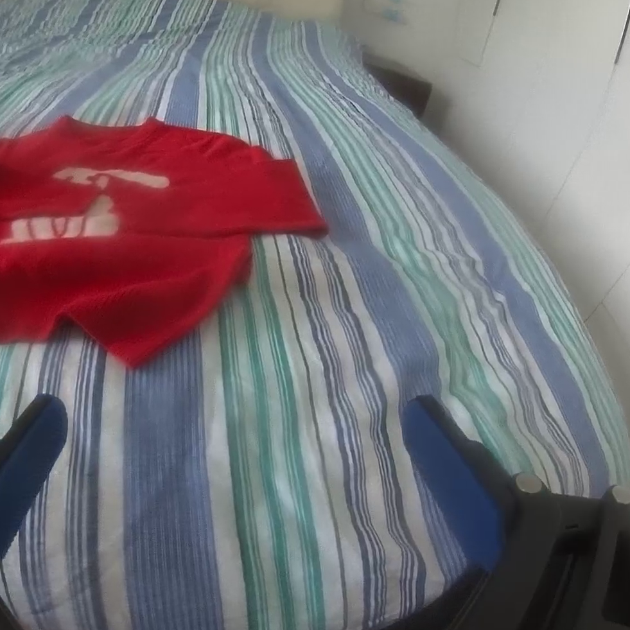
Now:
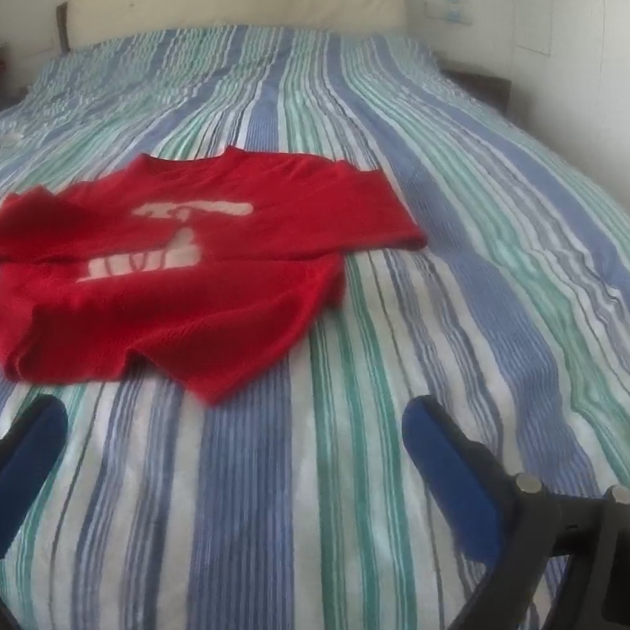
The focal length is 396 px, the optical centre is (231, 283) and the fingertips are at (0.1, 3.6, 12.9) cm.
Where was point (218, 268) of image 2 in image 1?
[138, 240]
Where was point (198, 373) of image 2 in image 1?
[121, 339]
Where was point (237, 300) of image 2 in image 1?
[156, 272]
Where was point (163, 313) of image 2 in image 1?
[87, 281]
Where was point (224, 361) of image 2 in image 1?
[144, 328]
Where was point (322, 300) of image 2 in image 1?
[232, 278]
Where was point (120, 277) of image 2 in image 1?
[44, 242]
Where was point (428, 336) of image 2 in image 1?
[324, 318]
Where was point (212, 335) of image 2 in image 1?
[134, 304]
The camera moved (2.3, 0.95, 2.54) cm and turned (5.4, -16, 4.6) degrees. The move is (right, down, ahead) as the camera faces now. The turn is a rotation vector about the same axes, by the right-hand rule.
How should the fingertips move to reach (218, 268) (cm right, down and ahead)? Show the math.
In image 1: (138, 240)
Lens distortion: too large to triangulate
Depth: about 29.6 cm
Right of the camera = (x - centre x) * depth / focal length = (218 - 231) * 29.6 / 396 = -1.0 cm
Down from the camera = (y - centre y) * depth / focal length = (268 - 283) * 29.6 / 396 = -1.1 cm
Offset = (right, down, depth) - fingertips = (-1.0, -1.1, 29.6) - (0.1, 3.6, 12.9) = (-1.1, -4.7, 16.7) cm
Is that point where the fingertips would close? no
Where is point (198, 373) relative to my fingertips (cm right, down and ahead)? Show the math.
In image 1: (121, 339)
Lens distortion: too large to triangulate
Depth: about 23.7 cm
Right of the camera = (x - centre x) * depth / focal length = (198 - 231) * 23.7 / 396 = -2.0 cm
Down from the camera = (y - centre y) * depth / focal length = (373 - 283) * 23.7 / 396 = 5.4 cm
Offset = (right, down, depth) - fingertips = (-2.0, 5.4, 23.7) - (0.1, 3.6, 12.9) = (-2.1, 1.8, 10.8) cm
Is that point where the fingertips would close? no
